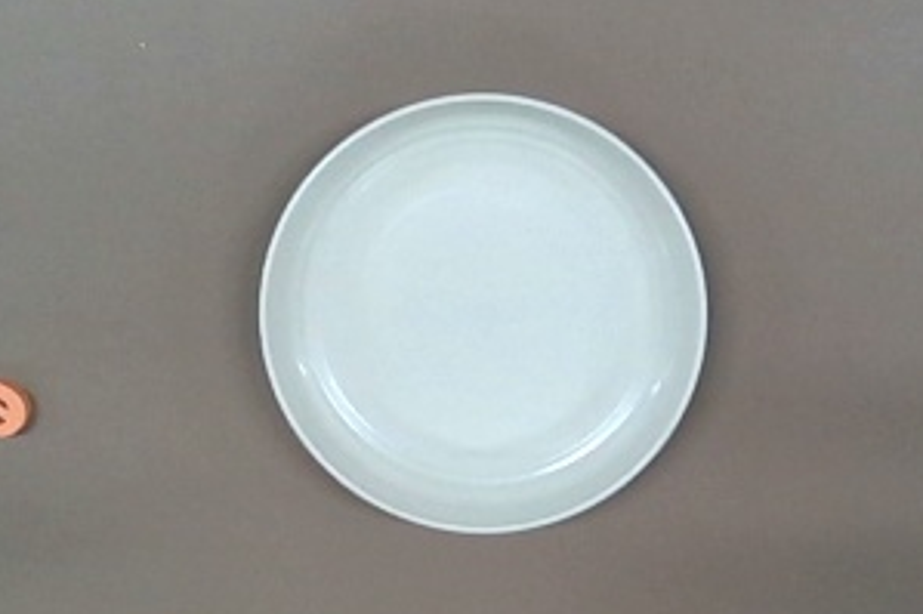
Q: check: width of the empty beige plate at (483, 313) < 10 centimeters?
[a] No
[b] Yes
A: [a] No
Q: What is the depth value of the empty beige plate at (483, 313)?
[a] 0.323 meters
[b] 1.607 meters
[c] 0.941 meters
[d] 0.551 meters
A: [d] 0.551 meters
